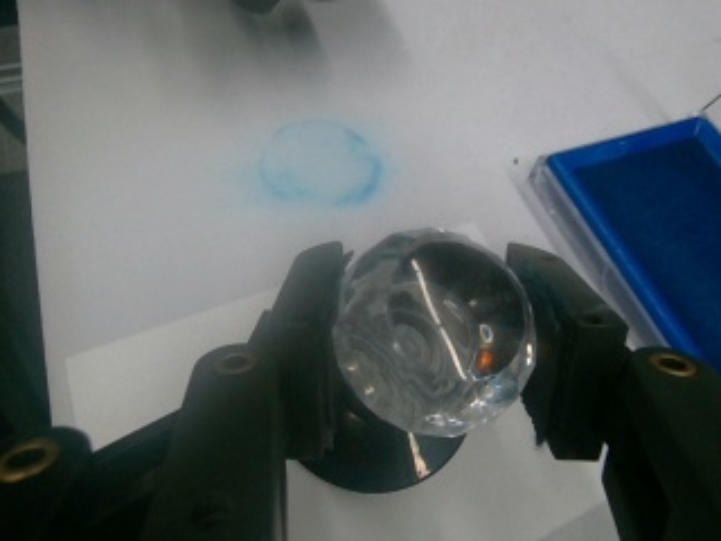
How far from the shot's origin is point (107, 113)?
0.204 m

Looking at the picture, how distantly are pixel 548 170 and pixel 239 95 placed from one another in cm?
13.3

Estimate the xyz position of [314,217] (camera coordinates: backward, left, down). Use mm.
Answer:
(-187, 17, -20)

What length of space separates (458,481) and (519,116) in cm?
16.0

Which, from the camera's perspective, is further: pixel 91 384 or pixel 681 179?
pixel 681 179

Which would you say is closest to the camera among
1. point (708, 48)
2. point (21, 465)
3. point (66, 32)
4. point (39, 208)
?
point (21, 465)

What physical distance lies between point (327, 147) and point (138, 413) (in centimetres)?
12.1

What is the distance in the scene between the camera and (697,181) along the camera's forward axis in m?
0.192

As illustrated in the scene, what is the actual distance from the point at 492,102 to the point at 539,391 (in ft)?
0.569

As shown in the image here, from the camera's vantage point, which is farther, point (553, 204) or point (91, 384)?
point (553, 204)

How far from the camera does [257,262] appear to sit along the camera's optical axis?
177mm

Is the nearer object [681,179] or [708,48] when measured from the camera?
[681,179]

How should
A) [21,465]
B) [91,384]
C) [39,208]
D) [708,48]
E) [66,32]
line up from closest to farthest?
[21,465] < [91,384] < [39,208] < [66,32] < [708,48]

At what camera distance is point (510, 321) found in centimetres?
8.4

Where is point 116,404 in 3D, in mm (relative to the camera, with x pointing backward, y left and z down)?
(-151, 74, 41)

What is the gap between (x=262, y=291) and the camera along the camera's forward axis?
0.171 m

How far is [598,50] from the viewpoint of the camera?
0.248 m

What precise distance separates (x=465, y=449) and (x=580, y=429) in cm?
7.8

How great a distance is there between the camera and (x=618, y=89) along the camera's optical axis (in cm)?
23.5

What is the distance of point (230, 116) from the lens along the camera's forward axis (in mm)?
208

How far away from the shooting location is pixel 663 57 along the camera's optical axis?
250mm

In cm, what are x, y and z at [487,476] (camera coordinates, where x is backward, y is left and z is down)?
(-14.7, -3.9, 6.3)

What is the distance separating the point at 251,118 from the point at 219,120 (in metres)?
0.013
